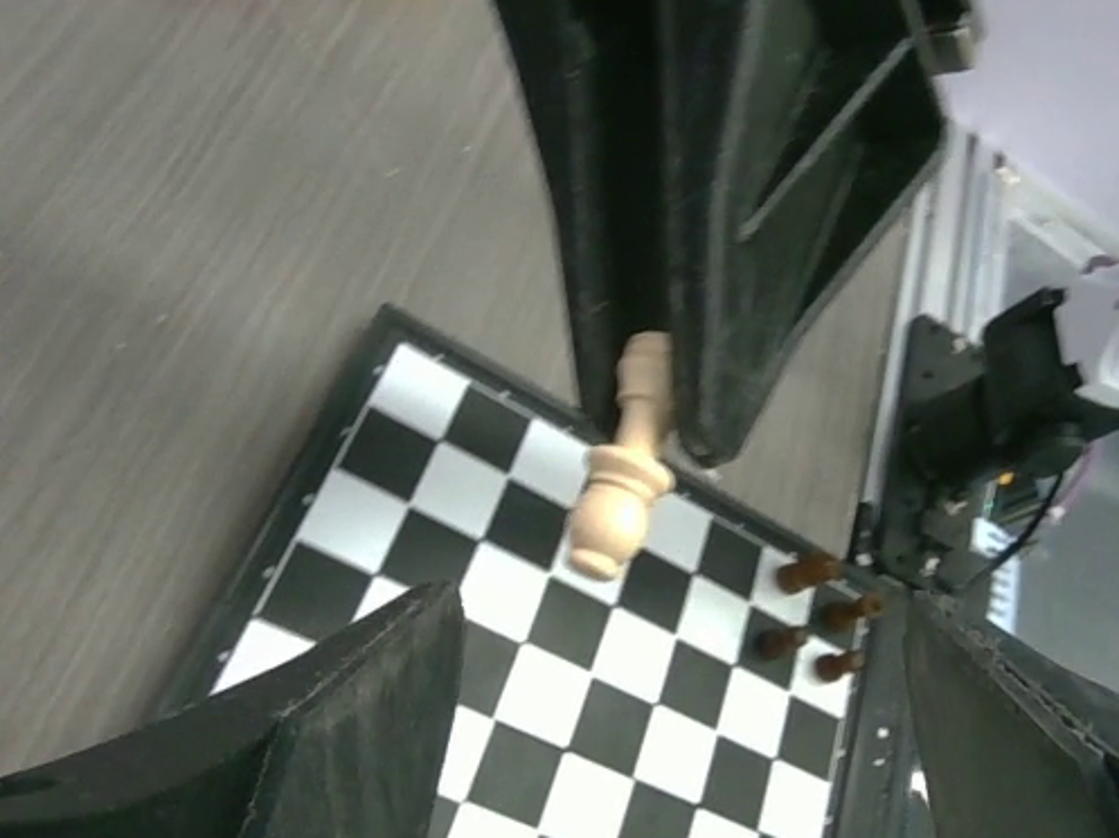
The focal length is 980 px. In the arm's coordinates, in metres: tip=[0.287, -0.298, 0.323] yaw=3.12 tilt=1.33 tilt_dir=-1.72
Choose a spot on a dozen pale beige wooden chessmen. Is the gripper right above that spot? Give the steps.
Dozen pale beige wooden chessmen: pixel (633, 478)
Where the gripper would land: (335, 795)
Gap right in the picture ≈ -0.006 m (as if seen from straight overhead; perspective puts the point's pixel right of the landing spot)
Gap up in the picture ≈ 0.020 m
Picture right, in the arm's axes = (cos(yaw), sin(yaw)) = (cos(3.12), sin(3.12)) = (-1.000, 0.022)
Picture up, in the arm's axes = (-sin(yaw), cos(yaw)) = (-0.022, -1.000)
Move = gap right · picture right + gap up · picture up = -0.006 · (-1.000, 0.022) + 0.020 · (-0.022, -1.000) = (0.006, -0.020) m
Target = tip + move = (0.287, -0.298) + (0.006, -0.020) = (0.293, -0.318) m
Distance to move = √(0.006² + (-0.020)²) = 0.021 m
Lined up (within 0.02 m)? 0.021 ≥ 0.02, so no
